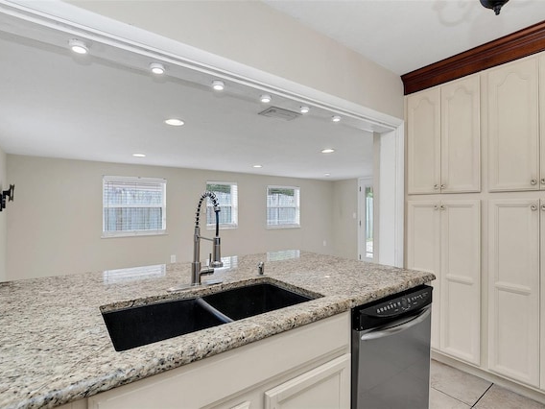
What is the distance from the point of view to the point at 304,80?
1.69 meters

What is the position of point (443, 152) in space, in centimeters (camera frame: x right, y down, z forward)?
(132, -40, 218)

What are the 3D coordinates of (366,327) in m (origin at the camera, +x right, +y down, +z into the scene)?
(0.40, 0.52, 1.21)

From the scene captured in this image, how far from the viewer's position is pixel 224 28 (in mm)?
1399

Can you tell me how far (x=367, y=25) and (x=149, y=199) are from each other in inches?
200

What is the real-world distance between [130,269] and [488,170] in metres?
2.43

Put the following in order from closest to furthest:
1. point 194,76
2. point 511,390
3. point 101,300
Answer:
point 101,300 < point 194,76 < point 511,390

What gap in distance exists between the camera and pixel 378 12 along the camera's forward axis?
1588mm

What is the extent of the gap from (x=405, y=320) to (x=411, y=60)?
5.98 feet

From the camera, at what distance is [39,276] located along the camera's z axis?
4792mm

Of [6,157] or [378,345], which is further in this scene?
[6,157]

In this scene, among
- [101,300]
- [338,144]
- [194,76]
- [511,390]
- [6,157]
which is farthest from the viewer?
[6,157]

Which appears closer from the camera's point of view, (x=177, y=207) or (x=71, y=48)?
(x=71, y=48)

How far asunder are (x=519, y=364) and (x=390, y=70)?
226cm

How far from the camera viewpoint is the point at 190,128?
10.1ft

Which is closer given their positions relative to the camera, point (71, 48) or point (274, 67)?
point (71, 48)

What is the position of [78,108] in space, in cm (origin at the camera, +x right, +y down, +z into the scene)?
(-162, -80, 250)

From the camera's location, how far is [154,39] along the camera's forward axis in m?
1.22

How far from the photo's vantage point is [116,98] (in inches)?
89.7

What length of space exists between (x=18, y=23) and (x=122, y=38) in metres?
0.31

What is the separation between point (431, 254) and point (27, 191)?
564cm

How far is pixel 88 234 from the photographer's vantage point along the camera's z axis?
5.13 metres

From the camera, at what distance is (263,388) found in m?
0.95
